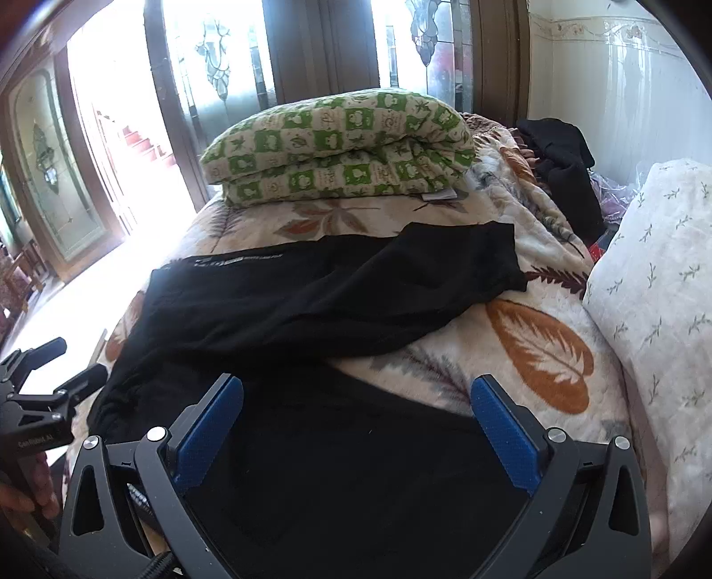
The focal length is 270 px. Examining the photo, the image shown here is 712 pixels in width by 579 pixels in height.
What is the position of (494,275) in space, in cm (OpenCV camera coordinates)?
(15.7, -2.4, 27.7)

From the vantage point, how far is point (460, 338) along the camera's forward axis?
9.88 inches

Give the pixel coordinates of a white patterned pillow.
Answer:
(657, 311)

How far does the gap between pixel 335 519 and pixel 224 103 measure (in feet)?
4.483

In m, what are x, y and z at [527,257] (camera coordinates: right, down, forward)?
(0.234, -0.054, 0.311)

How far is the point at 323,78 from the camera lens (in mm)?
785

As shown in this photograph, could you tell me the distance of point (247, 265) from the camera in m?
0.334

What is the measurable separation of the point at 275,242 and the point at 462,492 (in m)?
0.363

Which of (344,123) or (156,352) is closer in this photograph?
(156,352)

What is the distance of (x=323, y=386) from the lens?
8.89 inches

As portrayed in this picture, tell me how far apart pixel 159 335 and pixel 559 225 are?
0.546m

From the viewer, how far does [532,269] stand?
301mm

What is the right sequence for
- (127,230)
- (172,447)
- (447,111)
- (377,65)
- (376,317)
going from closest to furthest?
(172,447), (376,317), (447,111), (377,65), (127,230)

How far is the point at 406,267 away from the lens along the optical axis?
28.6cm

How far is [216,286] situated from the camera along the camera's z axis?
31.1 centimetres

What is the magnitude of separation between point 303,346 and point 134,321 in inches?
11.13

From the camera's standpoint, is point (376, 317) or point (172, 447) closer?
point (172, 447)

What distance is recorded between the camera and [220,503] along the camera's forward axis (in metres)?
0.156
